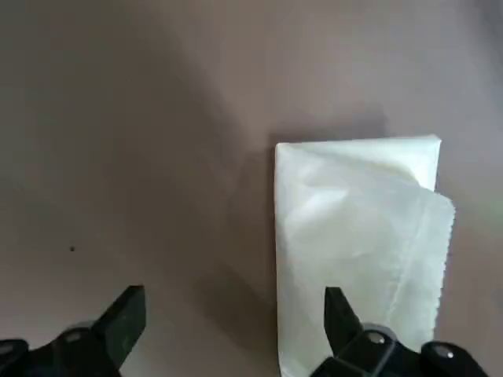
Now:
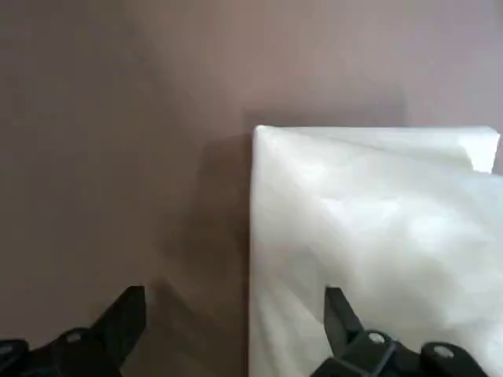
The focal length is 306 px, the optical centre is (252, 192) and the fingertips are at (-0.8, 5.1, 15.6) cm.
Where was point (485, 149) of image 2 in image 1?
[429, 155]
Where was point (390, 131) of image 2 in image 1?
[364, 142]
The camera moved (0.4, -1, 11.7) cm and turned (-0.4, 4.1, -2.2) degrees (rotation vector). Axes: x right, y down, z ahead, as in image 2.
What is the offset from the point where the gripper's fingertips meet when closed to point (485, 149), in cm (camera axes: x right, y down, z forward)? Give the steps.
Match in image 1: (429, 155)
Lens distortion: small
Without the rotation = (429, 155) rotated by (0.4, -4.1, 2.2) degrees = (402, 160)
Parallax in x = 402 - 485 = -83 px
Pixels from centre = 402 - 252 = 150 px
Depth = (focal length × move right - pixels from centre × move ahead) / parallax = (306 × 0.4 - 150 × 11.7) / (-83) = (122.4 - 1755) / (-83) = -1632.6 / (-83) = 19.7 cm
Right of the camera = (x - centre x) × depth / focal length = (485 - 252) × 19.7 / 306 = 15.0 cm
Down from the camera = (y - centre y) × depth / focal length = (149 - 192) × 19.7 / 306 = -2.8 cm
From the fingertips = (right, down, depth) - fingertips = (15.0, -2.8, 19.7) - (-0.8, 5.1, 15.6) = (15.8, -7.9, 4.1) cm
Would the fingertips close on that exact spot? no
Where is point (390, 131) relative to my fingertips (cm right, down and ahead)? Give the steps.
Match in image 1: (364, 142)
Lens distortion: small
Without the rotation = (364, 142) rotated by (0.4, -4.1, 2.2) degrees = (342, 145)
Parallax in x = 342 - 390 = -48 px
Pixels from centre = 342 - 252 = 90 px
Depth = (focal length × move right - pixels from centre × move ahead) / parallax = (306 × 0.4 - 90 × 11.7) / (-48) = (122.4 - 1053) / (-48) = -930.6 / (-48) = 19.4 cm
Right of the camera = (x - centre x) × depth / focal length = (390 - 252) × 19.4 / 306 = 8.7 cm
Down from the camera = (y - centre y) × depth / focal length = (131 - 192) × 19.4 / 306 = -3.9 cm
From the fingertips = (right, down, depth) - fingertips = (8.7, -3.9, 19.4) - (-0.8, 5.1, 15.6) = (9.5, -9.0, 3.8) cm
Would the fingertips close on that exact spot? no
